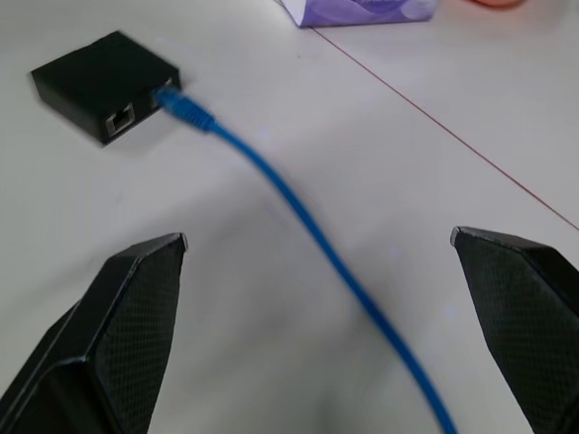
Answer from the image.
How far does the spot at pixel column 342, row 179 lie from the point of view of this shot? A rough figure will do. 20 centimeters from the camera.
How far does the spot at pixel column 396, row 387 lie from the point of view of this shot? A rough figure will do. 14 centimeters from the camera.
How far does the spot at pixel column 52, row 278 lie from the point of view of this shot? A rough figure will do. 14 centimeters from the camera.
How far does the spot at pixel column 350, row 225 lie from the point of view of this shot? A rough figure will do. 18 centimeters from the camera.
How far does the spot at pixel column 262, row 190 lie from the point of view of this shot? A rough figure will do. 18 centimeters from the camera.
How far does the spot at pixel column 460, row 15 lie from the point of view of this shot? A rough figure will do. 33 centimeters from the camera.
